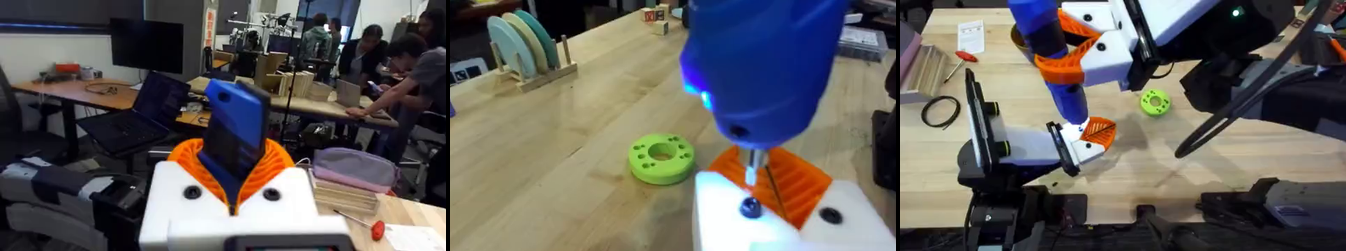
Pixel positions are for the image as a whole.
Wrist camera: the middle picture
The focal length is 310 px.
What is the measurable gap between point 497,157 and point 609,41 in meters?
0.46

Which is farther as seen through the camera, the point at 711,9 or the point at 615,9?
the point at 615,9

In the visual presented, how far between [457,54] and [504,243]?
1365mm

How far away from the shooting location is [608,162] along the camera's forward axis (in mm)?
418

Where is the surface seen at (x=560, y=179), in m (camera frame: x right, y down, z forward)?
(-0.141, 0.068, 0.391)

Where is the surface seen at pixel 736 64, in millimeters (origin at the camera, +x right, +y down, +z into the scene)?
(17, -16, 83)

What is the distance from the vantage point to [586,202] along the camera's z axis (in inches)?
14.26

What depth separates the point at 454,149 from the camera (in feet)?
1.42

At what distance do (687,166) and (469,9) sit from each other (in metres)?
1.35

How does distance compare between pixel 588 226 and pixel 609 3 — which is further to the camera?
pixel 609 3

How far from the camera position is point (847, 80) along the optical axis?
658 mm

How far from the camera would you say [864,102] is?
58.0cm

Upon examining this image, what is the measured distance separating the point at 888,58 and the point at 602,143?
2.453 ft

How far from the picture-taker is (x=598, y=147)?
0.45 metres

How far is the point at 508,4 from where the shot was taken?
4.611 feet

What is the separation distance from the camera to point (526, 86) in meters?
0.57

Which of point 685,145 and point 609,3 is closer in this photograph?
point 685,145

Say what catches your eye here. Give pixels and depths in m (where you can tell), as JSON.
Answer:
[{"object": "dark screw", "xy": [751, 208]}, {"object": "plate rack", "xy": [528, 45], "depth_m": 0.544}, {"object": "white holder", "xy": [736, 230]}]
